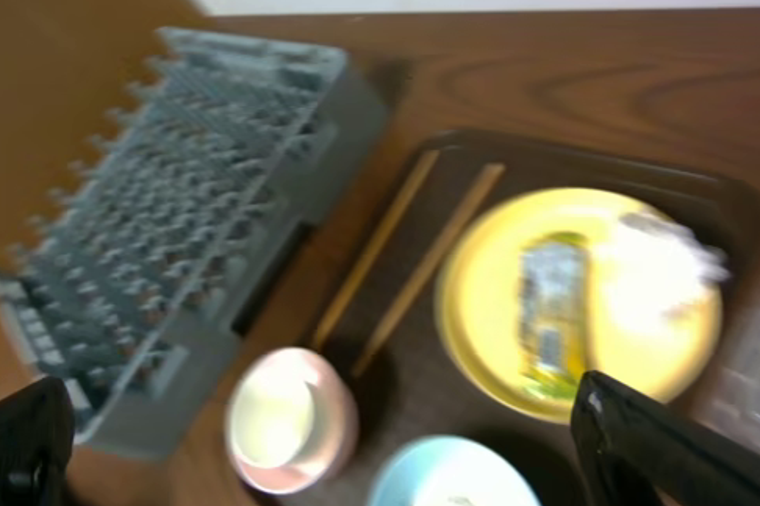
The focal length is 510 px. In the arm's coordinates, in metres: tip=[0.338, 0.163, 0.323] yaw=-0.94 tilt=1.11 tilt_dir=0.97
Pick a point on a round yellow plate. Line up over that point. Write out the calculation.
Round yellow plate: at (652, 359)
Going straight down, the gripper lands: below the image
Gap right in the image ≈ 0.062 m
Gap up in the image ≈ 0.096 m
Image right, in the arm's axes = (cos(yaw), sin(yaw)) = (cos(-0.94), sin(-0.94)) = (0.590, -0.808)
Image up, in the arm's axes = (-sin(yaw), cos(yaw)) = (0.808, 0.590)
Move = gap right × image right + gap up × image up = 0.062 × (0.590, -0.808) + 0.096 × (0.808, 0.590) = (0.114, 0.007) m
New position = tip + move = (0.338, 0.163) + (0.114, 0.007) = (0.452, 0.170) m
Distance to move = √(0.114² + 0.007²) = 0.114 m
Lined up already (within 0.02 m)? 0.114 ≥ 0.02, so no
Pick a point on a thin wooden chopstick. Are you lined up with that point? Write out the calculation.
Thin wooden chopstick: at (493, 172)
Going straight down, the gripper lands: below the image
Gap right in the image ≈ -0.011 m
Gap up in the image ≈ 0.292 m
Image right, in the arm's axes = (cos(yaw), sin(yaw)) = (cos(-0.94), sin(-0.94)) = (0.590, -0.808)
Image up, in the arm's axes = (-sin(yaw), cos(yaw)) = (0.808, 0.590)
Move = gap right × image right + gap up × image up = -0.011 × (0.590, -0.808) + 0.292 × (0.808, 0.590) = (0.229, 0.181) m
New position = tip + move = (0.338, 0.163) + (0.229, 0.181) = (0.567, 0.344) m
Distance to move = √(0.229² + 0.181²) = 0.292 m
Lined up (within 0.02 m)? 0.292 ≥ 0.02, so no
